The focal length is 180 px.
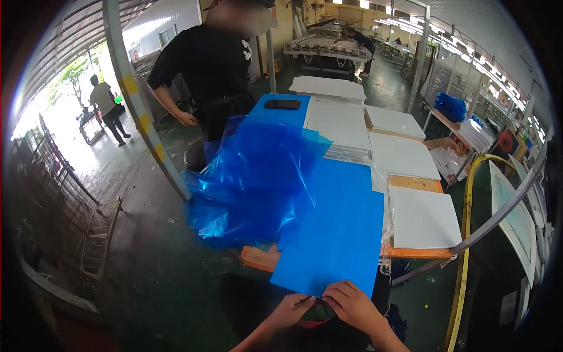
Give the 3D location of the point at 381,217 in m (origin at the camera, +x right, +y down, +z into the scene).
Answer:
(0.284, 0.107, 0.463)

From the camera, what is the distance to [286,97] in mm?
822

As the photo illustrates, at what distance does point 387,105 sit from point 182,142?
3.19 metres

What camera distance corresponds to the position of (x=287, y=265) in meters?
0.40

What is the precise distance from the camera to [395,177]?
0.61 metres

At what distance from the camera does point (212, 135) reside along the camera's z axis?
2.340 feet

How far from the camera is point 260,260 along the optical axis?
101.9 cm

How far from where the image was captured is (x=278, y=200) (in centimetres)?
45.3

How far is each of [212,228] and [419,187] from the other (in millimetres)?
779

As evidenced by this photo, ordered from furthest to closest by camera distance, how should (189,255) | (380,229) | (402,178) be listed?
1. (189,255)
2. (402,178)
3. (380,229)

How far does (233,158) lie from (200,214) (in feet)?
0.64

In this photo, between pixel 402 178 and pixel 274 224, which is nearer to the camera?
pixel 274 224

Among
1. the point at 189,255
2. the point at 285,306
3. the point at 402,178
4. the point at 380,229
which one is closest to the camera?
the point at 285,306

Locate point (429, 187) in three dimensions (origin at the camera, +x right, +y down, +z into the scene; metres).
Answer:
(0.637, 0.026, 0.595)

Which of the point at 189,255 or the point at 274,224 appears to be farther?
the point at 189,255

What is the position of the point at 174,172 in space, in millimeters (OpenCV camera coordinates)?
(-294, -25, 416)

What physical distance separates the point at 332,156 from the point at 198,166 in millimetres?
654

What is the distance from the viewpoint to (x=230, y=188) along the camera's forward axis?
0.48 metres

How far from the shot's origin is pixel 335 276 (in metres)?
0.38

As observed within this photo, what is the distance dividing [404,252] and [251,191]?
1.682ft

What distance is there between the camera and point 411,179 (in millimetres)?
609

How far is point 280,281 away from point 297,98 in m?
0.78

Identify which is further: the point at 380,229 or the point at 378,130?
the point at 378,130
